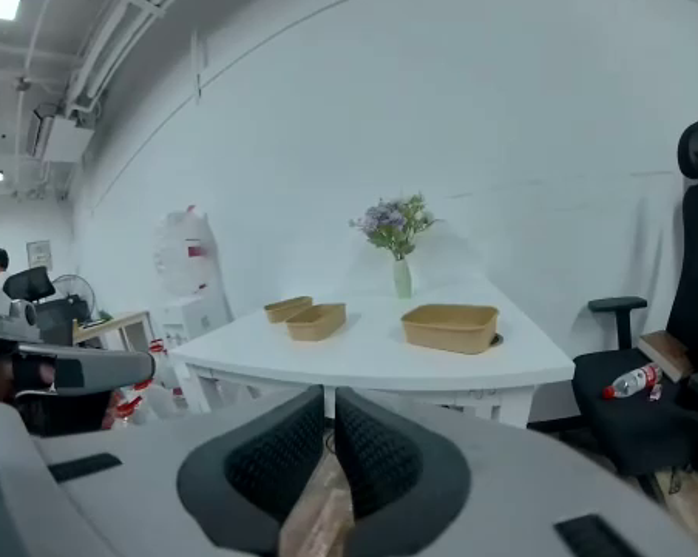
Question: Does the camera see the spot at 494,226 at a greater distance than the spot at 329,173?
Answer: No.

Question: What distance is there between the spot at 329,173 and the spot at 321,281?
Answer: About 47.3 cm.

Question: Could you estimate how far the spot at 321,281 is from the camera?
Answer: About 103.4 cm.

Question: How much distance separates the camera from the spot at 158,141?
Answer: About 129.8 cm.

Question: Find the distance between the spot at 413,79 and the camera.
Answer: About 73.8 cm.

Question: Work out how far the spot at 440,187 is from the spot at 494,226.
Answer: About 24.1 cm.

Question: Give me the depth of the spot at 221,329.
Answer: About 72.6 cm.

